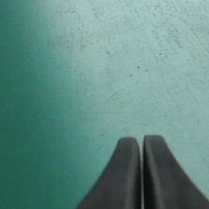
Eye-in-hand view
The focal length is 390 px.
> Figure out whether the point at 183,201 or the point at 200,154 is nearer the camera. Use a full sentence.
Comparing the point at 200,154 with the point at 183,201, the nearer to the camera is the point at 183,201.
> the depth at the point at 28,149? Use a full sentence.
The point at 28,149 appears at a camera distance of 352 millimetres.
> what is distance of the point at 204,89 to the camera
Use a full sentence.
Looking through the camera, the point at 204,89 is about 360 millimetres away.
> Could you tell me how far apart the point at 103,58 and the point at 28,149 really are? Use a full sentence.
The distance separating the point at 103,58 and the point at 28,149 is roughly 128 millimetres.
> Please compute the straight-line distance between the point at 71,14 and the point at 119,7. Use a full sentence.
A straight line from the point at 71,14 to the point at 119,7 would be 61 millimetres long.
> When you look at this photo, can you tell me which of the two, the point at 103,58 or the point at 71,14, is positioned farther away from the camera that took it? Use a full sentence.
Given the point at 103,58 and the point at 71,14, the farther one from the lens is the point at 71,14.
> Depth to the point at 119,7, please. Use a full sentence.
The camera is separated from the point at 119,7 by 482 millimetres.
